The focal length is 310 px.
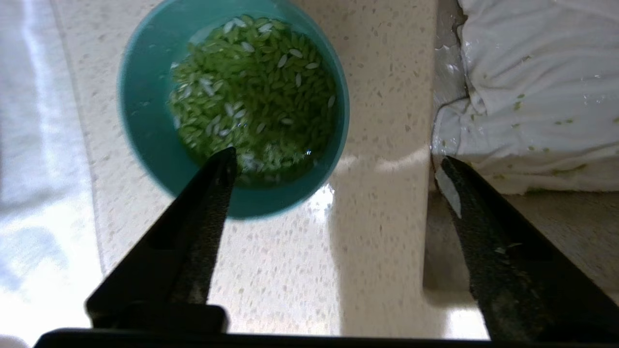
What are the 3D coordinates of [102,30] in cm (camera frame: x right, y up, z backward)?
(-13.8, 9.5, -20.4)

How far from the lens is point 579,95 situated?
365 millimetres

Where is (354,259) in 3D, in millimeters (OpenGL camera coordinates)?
(31, -61, -221)

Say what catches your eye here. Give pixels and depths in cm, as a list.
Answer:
- white cloth (532,87): 36.7 cm

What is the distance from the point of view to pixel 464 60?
0.364m

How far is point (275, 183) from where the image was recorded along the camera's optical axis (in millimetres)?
204

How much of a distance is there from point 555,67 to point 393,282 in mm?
332

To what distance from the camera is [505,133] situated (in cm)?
38.5

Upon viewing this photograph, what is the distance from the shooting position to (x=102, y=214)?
0.228 metres

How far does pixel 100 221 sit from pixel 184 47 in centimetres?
14.3

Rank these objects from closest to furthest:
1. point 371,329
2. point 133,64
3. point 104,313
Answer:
point 104,313 → point 133,64 → point 371,329

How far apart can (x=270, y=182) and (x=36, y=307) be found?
0.221 m

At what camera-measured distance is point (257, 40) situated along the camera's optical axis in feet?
0.622

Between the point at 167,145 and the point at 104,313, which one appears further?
the point at 167,145

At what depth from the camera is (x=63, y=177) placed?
226 mm

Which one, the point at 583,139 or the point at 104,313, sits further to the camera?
the point at 583,139

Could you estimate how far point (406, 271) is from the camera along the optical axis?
0.734ft

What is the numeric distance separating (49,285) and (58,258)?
0.083 ft
